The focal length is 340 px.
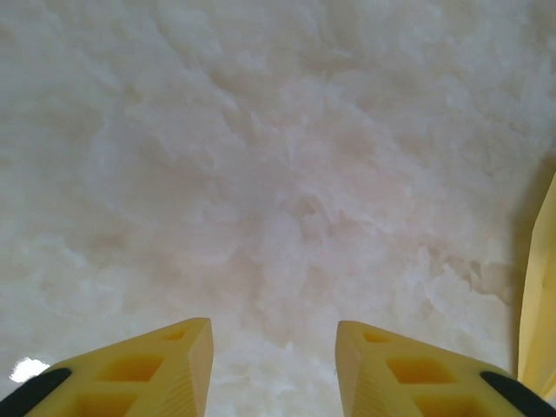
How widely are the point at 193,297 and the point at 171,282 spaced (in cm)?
1.5

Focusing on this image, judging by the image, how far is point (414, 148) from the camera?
9.31 inches

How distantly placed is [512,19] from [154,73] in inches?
10.88

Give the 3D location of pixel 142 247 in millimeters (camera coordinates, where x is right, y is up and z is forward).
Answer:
(-72, -20, 189)

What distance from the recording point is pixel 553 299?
0.242 meters

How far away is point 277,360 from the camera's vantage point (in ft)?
0.664

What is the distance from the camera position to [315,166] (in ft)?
0.714

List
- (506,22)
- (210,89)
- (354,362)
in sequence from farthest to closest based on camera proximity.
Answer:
(506,22) → (210,89) → (354,362)

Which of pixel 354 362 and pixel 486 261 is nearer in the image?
pixel 354 362

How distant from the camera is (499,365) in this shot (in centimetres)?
24.0

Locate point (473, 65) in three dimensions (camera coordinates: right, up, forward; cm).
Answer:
(15.1, 11.0, 25.4)

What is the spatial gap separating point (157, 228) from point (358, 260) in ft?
0.410

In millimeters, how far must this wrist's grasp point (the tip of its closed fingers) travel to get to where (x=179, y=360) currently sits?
32

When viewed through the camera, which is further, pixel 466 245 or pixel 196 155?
pixel 466 245

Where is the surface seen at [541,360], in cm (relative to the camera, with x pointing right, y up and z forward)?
(18.6, -10.3, 23.3)

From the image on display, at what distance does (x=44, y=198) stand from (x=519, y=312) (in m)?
0.321

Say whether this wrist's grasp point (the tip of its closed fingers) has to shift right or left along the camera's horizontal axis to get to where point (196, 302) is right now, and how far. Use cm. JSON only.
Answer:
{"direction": "left", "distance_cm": 4.4}

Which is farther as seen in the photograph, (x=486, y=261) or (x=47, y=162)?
(x=486, y=261)

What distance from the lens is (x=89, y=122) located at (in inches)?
7.38

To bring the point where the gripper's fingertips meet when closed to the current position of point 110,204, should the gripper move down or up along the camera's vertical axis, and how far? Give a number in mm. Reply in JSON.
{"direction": "up", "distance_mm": 38}

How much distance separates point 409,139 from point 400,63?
0.054 m

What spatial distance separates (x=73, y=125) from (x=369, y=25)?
20.1 centimetres

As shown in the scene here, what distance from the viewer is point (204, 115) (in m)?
0.203

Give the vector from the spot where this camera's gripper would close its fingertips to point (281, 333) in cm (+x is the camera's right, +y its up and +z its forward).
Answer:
(0.4, -3.9, 11.1)

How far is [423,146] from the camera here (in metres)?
0.238

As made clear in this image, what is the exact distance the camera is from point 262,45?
8.47 inches

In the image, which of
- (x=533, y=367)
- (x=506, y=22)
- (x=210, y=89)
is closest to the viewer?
(x=210, y=89)
